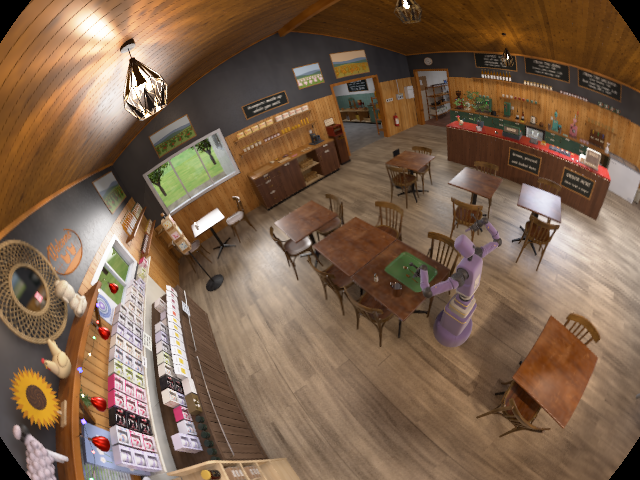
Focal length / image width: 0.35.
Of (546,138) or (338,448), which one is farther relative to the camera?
(546,138)

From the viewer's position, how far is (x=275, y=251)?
13.005ft

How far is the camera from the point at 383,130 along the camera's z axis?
6.92 metres

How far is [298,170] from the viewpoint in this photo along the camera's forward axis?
5088 mm

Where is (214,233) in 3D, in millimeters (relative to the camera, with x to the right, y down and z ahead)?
(-2139, -132, 4251)

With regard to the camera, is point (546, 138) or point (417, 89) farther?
point (417, 89)

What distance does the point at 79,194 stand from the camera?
1.70 metres

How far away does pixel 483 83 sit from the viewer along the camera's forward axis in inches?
170.98

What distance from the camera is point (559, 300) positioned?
5.319ft

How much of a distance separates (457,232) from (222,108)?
5130mm

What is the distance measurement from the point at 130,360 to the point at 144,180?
13.073ft

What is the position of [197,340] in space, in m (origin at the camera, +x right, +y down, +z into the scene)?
(-1.418, 1.163, 2.178)

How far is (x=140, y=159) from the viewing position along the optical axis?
3.46 metres

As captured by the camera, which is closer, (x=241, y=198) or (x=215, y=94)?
(x=215, y=94)

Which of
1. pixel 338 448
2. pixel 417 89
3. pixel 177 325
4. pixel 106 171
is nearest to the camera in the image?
pixel 338 448

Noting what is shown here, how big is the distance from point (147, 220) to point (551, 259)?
7531mm

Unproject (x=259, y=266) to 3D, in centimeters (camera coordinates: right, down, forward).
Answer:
(-103.9, 45.5, 377.8)

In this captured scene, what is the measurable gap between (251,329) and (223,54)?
15.587ft

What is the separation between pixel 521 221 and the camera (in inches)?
107.47

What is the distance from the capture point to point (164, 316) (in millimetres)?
2096

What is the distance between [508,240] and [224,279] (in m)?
4.76

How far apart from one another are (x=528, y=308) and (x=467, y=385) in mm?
1234

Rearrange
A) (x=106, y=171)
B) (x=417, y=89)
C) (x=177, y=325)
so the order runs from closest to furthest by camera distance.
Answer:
(x=177, y=325) → (x=106, y=171) → (x=417, y=89)
